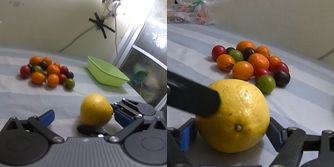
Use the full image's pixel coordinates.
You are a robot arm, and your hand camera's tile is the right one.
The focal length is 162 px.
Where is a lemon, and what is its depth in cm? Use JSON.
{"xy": [234, 115], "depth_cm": 10.2}
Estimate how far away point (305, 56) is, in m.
0.474
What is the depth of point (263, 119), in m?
0.110
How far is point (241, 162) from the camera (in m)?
0.133
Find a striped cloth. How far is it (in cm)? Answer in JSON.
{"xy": [310, 100], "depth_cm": 23.4}
